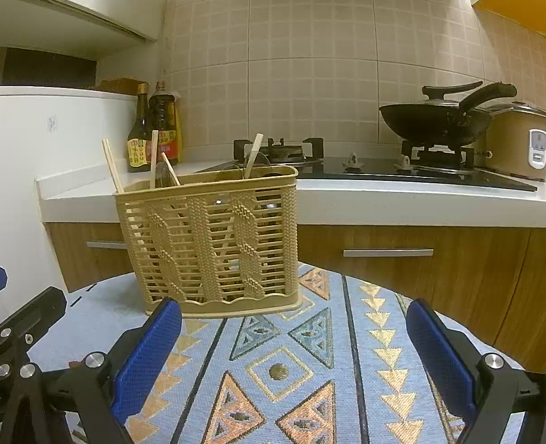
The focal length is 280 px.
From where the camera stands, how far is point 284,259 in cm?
27.1

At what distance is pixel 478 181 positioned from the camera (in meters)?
0.426

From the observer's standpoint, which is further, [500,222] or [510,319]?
[510,319]

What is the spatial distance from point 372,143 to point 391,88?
211 millimetres

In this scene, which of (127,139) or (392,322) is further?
(127,139)

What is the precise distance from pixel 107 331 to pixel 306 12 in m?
1.036

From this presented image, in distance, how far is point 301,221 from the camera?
0.384 meters

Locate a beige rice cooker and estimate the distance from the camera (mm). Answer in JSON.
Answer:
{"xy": [521, 141], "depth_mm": 563}

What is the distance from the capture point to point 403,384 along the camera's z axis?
0.572 feet

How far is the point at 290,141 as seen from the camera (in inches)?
36.23

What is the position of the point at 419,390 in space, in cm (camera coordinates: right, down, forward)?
(11.0, 13.0, 16.4)

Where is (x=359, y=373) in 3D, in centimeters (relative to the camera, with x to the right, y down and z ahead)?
(6.8, 12.3, 19.4)

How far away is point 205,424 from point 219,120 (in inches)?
36.74

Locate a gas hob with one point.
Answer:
[387,171]

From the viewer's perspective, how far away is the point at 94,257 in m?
0.478

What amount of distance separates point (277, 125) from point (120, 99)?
1.746ft

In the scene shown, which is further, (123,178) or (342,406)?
(123,178)

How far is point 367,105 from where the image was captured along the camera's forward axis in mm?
844

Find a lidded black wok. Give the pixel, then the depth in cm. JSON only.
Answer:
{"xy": [437, 117], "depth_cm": 49.7}

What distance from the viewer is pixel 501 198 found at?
0.322m
